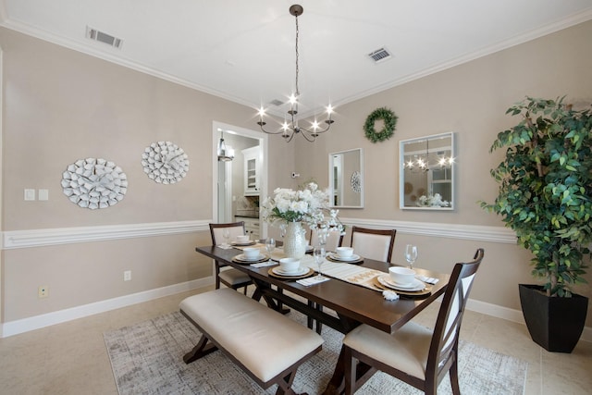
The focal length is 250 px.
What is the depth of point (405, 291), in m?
1.402
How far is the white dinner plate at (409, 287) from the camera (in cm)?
146.6
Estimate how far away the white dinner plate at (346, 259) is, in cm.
214.6
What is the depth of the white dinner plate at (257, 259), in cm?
207.6
